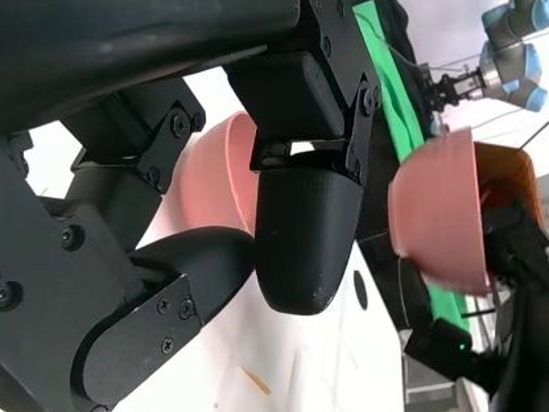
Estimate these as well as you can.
Figure out whether the surface at (356, 258) or the surface at (543, 1) is nearer the camera. Reply in plain English.

Between the surface at (356, 258) and the surface at (543, 1), the nearer to the camera turns out to be the surface at (356, 258).

How far from the camera would you say the surface at (232, 375) is? Reply in plain English.

The depth at the surface at (232, 375) is 381 mm.

Give me the range from the camera to the surface at (433, 152). Reply in plain English.

The depth of the surface at (433, 152) is 345 mm.

Would you say the surface at (510, 177) lies more than 500 mm from where the camera is? (Y/N)

Y

Along the viewing direction, how far away is the surface at (261, 343)? Reply in plain English.

In camera coordinates, the surface at (261, 343) has a depth of 436 mm.

Need depth of the surface at (219, 192) from the camera. Reply in plain English.

The camera's distance to the surface at (219, 192) comes out to 330 mm.

The surface at (232, 375) to the surface at (433, 152), how far? Reply in plain English.

The segment joining the surface at (232, 375) and the surface at (433, 152) has a length of 209 mm.

